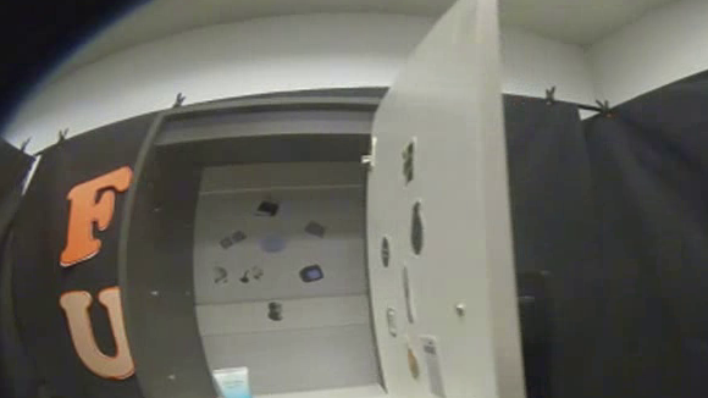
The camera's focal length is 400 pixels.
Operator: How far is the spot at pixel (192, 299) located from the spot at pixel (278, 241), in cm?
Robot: Roughly 23.4 cm in a straight line.
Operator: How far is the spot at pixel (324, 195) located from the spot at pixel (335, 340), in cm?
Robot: Roughly 35.1 cm in a straight line.
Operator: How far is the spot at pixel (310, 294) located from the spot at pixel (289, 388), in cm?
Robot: Roughly 22.9 cm in a straight line.
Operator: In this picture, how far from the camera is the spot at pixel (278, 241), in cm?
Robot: Maybe 85.7 cm.
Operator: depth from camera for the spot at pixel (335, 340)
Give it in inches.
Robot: I'd estimate 31.5 in.
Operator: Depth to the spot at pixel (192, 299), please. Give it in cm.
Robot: Looks like 77.1 cm.
